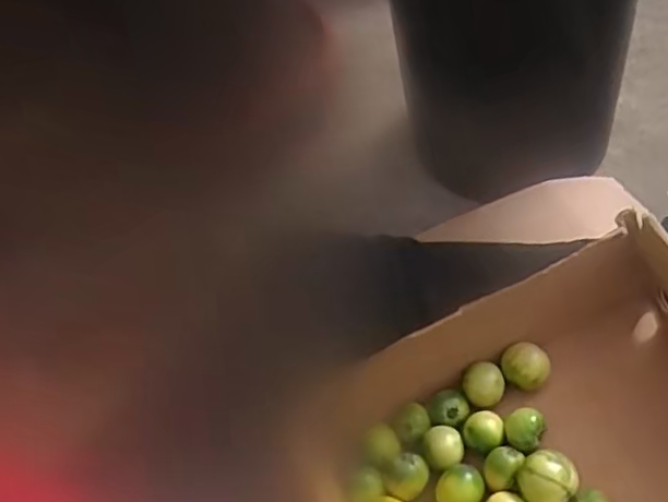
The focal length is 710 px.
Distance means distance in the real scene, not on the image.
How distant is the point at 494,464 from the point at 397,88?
2.714ft

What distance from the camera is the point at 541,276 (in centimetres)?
52.1

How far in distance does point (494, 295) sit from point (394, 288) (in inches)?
4.60

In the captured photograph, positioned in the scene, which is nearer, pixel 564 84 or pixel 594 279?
pixel 594 279

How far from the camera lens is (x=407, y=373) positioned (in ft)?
1.853

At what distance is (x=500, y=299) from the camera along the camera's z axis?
20.90 inches

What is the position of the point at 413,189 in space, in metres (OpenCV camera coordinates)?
(0.105, -0.078, 0.925)

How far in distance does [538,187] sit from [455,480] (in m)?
0.359

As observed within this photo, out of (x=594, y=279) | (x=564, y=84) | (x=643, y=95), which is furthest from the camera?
(x=643, y=95)

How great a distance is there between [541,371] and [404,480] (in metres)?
0.144

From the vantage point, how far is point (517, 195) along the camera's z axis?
0.754 meters

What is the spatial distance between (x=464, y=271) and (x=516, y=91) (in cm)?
33.4

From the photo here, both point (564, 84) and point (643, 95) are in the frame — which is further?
point (643, 95)

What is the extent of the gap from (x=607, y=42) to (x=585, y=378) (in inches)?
15.08

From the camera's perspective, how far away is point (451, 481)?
21.22 inches

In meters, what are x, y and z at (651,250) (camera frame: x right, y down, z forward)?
(0.250, -0.002, 0.531)

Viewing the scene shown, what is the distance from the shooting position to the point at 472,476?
537 millimetres

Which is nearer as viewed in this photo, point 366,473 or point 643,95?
point 366,473

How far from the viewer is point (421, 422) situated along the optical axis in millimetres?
578

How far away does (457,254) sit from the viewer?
60.8 cm

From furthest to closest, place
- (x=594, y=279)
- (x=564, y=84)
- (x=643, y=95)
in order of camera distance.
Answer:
(x=643, y=95), (x=564, y=84), (x=594, y=279)

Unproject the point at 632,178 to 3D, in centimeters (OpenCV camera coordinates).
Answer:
(37.7, -9.3, 86.3)

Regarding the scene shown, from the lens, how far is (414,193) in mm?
924
